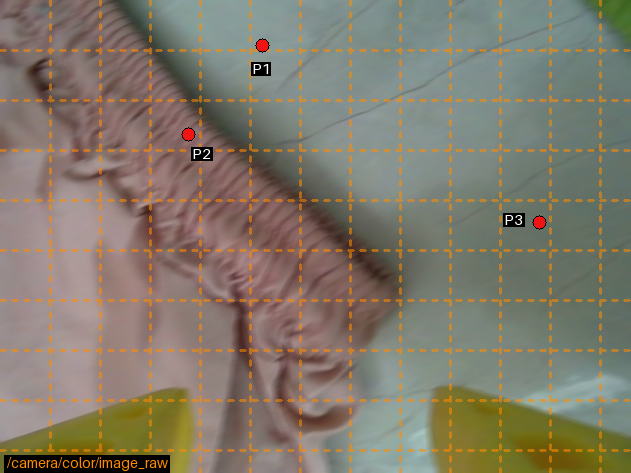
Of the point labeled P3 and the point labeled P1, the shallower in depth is the point labeled P3.
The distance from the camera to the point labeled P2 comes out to 12.9 centimetres.
